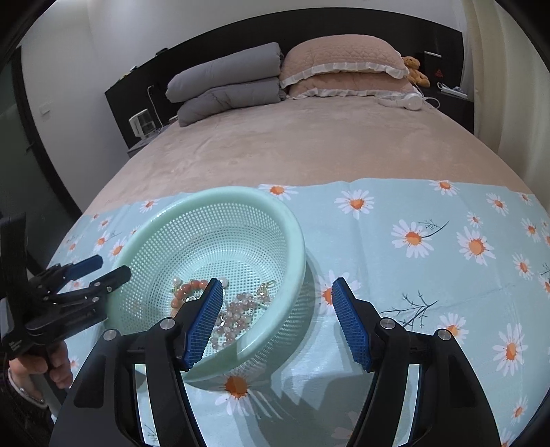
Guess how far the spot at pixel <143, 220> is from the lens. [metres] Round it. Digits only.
0.38
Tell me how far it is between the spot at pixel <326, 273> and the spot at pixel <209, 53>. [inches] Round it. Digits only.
62
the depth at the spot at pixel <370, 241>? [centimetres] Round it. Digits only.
24
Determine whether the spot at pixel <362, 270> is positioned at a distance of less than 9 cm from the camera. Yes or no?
no
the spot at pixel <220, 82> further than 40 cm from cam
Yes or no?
yes
